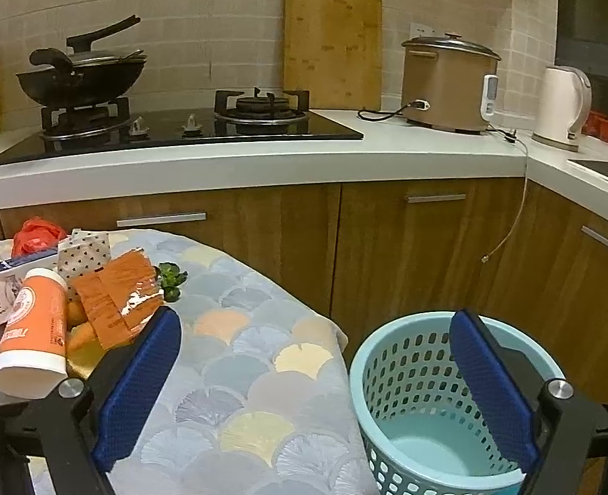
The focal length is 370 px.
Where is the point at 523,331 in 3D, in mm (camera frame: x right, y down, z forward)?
(532, 216, 767)

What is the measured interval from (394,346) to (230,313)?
0.22m

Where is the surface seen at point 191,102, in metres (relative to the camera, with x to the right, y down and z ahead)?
(-0.337, -0.422, 0.989)

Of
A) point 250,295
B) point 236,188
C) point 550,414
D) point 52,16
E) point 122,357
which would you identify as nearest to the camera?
point 550,414

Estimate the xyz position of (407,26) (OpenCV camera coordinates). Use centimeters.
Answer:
(34.7, -74.0, 104.2)

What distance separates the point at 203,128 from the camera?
0.66m

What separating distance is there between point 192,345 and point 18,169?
43.2 centimetres

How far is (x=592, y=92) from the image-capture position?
0.94 meters

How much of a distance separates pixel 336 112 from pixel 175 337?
966mm

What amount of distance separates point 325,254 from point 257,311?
298 millimetres

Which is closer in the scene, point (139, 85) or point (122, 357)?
point (122, 357)

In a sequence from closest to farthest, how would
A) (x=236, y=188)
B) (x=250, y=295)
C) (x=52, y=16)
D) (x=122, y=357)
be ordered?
1. (x=122, y=357)
2. (x=250, y=295)
3. (x=236, y=188)
4. (x=52, y=16)

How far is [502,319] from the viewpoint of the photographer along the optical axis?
0.84m

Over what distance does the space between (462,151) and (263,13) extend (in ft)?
2.35

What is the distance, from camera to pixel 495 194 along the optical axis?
723 millimetres

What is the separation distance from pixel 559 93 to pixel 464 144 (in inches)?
17.48

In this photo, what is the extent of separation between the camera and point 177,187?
1.695ft

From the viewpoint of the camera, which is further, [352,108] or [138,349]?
[352,108]

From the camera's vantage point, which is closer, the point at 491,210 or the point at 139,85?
the point at 491,210

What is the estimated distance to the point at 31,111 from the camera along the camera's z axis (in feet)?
2.71

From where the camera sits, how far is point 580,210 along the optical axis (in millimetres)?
580

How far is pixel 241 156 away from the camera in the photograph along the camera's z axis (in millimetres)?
525

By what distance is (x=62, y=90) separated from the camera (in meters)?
0.55
